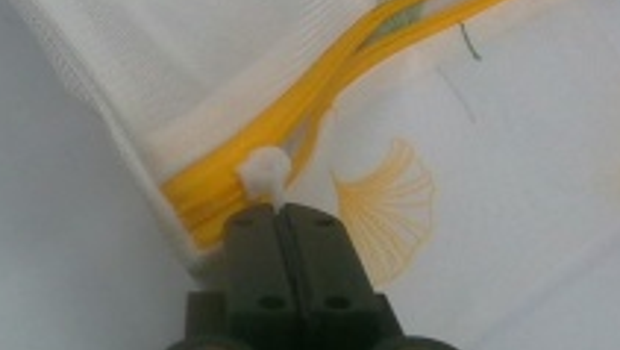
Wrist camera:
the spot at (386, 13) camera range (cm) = 20.7
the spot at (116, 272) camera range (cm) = 15.2
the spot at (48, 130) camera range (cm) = 15.2
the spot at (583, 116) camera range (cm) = 24.5
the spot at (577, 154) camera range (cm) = 23.9
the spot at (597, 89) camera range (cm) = 25.1
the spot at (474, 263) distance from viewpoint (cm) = 20.7
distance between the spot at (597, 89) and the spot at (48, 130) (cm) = 19.6
